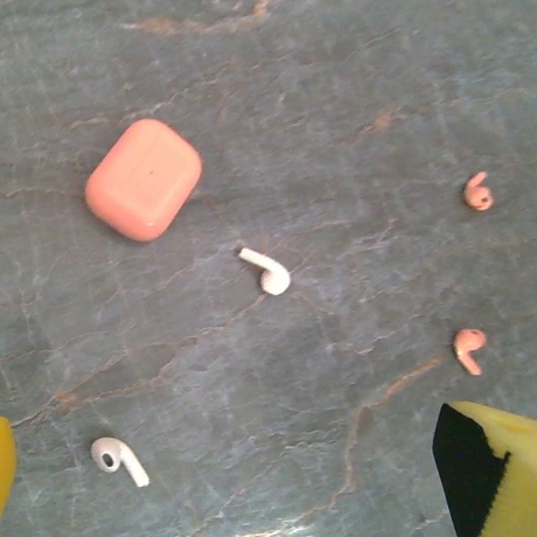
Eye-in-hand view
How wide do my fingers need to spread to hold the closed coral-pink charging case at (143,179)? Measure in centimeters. roughly 4.4 cm
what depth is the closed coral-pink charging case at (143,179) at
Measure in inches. roughly 8.8 in
